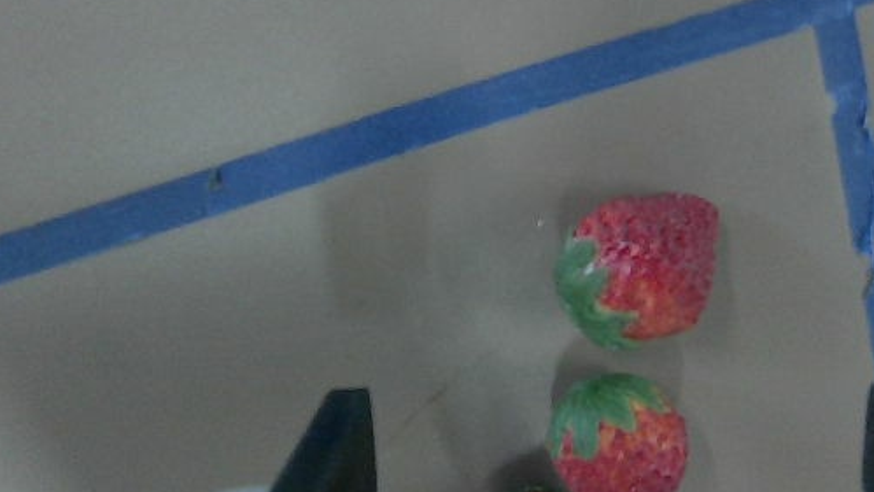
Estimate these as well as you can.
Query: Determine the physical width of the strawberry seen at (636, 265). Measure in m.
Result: Probably around 0.032 metres.
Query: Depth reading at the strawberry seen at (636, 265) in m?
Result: 0.161 metres.
